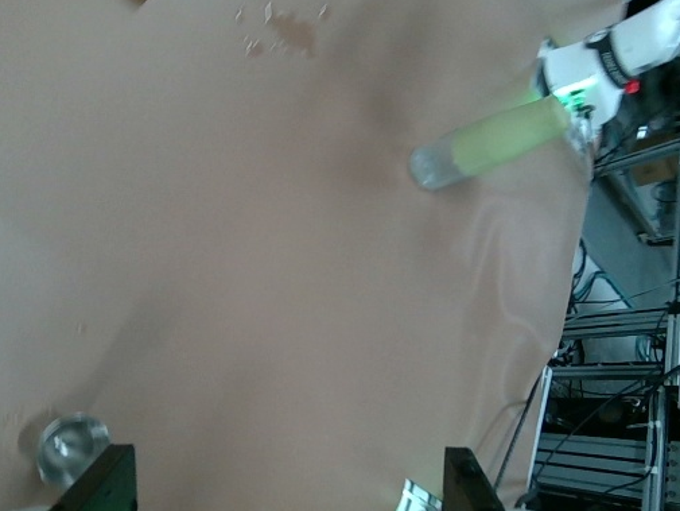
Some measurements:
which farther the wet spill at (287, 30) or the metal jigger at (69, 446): the wet spill
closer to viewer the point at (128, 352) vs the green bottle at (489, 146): the point at (128, 352)
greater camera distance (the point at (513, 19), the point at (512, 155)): the point at (513, 19)
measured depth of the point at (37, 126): 48.4 centimeters
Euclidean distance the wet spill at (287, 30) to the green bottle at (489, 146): 31.4 centimeters
